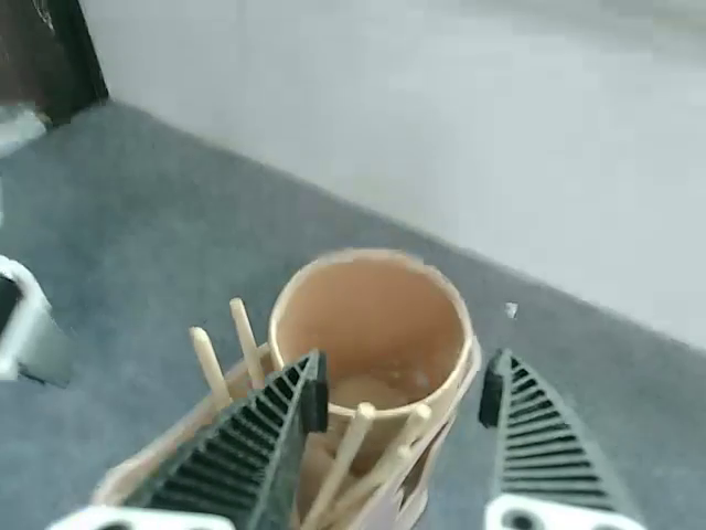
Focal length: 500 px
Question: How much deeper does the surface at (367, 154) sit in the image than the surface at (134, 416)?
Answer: 129 millimetres.

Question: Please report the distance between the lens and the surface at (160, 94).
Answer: 595 millimetres.

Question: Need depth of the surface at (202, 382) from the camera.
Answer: 375 millimetres.

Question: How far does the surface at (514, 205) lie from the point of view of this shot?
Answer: 431 millimetres.

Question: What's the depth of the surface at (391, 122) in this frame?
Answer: 444 millimetres.

